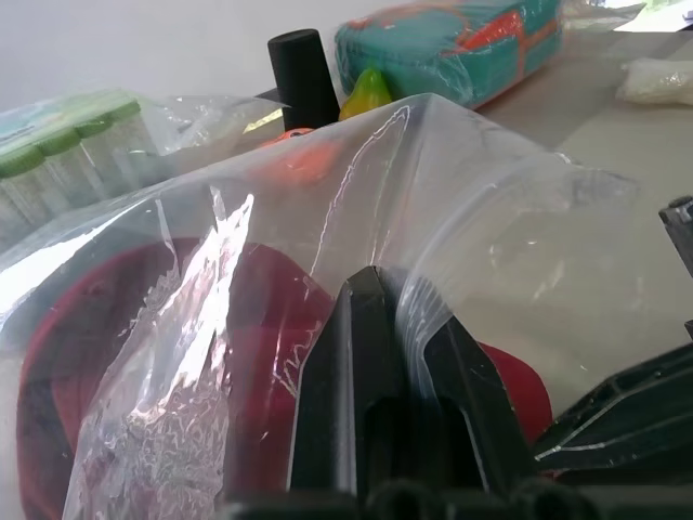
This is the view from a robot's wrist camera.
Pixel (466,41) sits 41.2 cm from the camera.
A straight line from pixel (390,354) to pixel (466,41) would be 42.9 cm long.
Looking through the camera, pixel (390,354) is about 6.5 cm away.
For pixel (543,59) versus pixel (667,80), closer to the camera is pixel (667,80).
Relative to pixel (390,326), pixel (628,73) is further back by 35.9 cm.
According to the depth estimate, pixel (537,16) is 46.7 cm from the camera.
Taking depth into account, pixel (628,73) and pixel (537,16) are 11.6 cm apart.
